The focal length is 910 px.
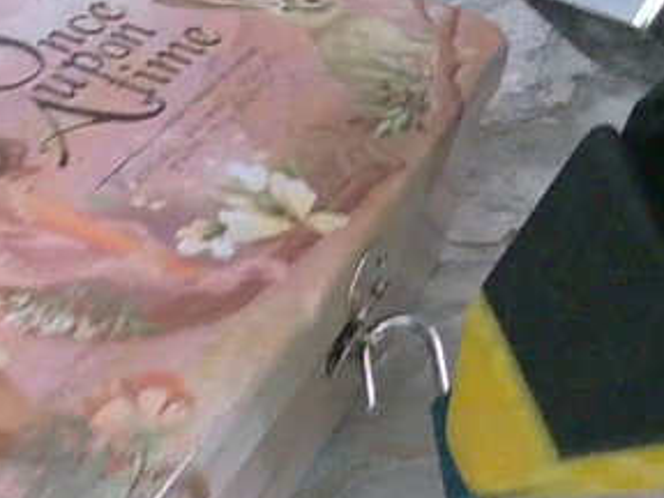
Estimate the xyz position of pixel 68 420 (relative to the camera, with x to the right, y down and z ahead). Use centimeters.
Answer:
(-4.5, 2.9, 15.0)

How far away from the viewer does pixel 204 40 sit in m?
0.248

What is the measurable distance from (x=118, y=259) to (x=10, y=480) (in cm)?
5.5

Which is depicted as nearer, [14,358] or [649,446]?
[649,446]

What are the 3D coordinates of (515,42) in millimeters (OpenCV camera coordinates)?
(93, -104, 481)

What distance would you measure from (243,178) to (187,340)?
51mm

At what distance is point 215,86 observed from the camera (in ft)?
0.763

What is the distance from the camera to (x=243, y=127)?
8.74 inches

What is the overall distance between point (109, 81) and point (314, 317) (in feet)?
0.278

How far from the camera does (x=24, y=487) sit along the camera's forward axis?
5.49 inches

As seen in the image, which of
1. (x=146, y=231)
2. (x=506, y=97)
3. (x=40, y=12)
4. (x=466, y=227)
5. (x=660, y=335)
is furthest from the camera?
(x=506, y=97)

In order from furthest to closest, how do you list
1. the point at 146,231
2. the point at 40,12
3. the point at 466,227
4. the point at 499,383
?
the point at 466,227, the point at 40,12, the point at 146,231, the point at 499,383

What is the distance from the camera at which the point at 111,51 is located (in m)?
0.236

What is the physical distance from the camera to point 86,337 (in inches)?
6.49

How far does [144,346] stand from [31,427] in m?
0.026

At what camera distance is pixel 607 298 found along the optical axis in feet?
0.456

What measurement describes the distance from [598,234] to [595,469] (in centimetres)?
3.7

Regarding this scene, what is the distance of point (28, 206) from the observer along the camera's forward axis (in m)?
0.189

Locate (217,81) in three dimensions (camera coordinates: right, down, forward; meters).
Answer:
(-0.029, -0.042, 0.234)

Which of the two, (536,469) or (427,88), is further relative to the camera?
(427,88)

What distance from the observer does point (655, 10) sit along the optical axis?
16.5 centimetres

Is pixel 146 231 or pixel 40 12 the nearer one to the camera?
pixel 146 231

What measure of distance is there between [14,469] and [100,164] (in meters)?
0.081
